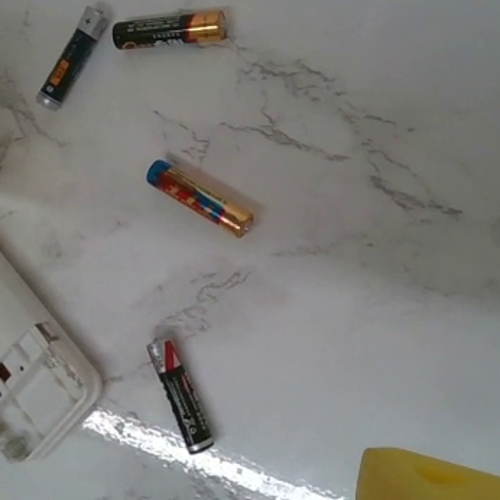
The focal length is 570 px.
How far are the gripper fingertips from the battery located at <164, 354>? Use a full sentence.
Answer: Measured from the fingertips, the battery located at <164, 354> is 114 mm away.
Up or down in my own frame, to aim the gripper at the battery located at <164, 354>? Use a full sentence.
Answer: For pointing at the battery located at <164, 354>, the required vertical shift in the end effector's frame is down.
